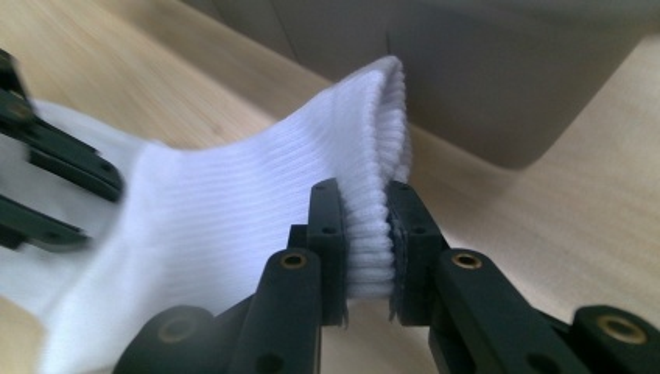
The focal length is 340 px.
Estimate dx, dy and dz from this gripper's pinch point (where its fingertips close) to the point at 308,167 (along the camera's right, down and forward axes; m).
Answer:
(-0.016, -0.013, 0.005)

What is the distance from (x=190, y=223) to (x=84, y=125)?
0.357 feet

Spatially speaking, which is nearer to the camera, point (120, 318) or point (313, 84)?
point (120, 318)

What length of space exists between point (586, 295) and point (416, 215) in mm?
70

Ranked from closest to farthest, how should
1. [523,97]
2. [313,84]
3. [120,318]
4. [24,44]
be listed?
[523,97], [120,318], [313,84], [24,44]

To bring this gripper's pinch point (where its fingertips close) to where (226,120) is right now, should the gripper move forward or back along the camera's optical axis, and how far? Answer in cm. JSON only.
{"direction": "forward", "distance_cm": 5.6}

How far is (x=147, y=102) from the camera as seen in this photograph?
0.188 metres

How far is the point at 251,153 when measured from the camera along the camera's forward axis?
0.451 ft

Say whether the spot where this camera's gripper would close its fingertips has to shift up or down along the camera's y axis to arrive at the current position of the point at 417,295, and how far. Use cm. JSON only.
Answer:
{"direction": "down", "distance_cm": 1.8}

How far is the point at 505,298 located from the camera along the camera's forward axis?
58 mm

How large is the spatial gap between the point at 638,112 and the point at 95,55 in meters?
0.290

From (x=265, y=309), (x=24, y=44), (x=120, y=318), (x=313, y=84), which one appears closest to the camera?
(x=265, y=309)

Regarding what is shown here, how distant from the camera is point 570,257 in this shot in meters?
0.110

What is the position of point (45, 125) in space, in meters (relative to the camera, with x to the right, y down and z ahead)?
(-0.119, -0.026, 0.140)

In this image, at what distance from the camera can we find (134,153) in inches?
6.53

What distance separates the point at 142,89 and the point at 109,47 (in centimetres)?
5.6

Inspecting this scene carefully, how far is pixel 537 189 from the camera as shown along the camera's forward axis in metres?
0.122

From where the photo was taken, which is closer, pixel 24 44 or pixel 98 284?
pixel 98 284

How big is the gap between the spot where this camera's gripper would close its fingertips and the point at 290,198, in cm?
2.3

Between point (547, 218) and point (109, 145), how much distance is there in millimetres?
198

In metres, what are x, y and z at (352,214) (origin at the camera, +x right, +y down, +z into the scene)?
(0.006, 0.007, 0.090)

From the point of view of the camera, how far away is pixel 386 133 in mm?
99

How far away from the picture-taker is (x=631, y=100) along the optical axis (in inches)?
5.14

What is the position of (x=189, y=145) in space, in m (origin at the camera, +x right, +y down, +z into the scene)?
(-0.069, -0.020, 0.167)

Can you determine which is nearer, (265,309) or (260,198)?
(265,309)

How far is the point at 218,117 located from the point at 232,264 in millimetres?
87

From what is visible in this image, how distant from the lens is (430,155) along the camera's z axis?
13.6cm
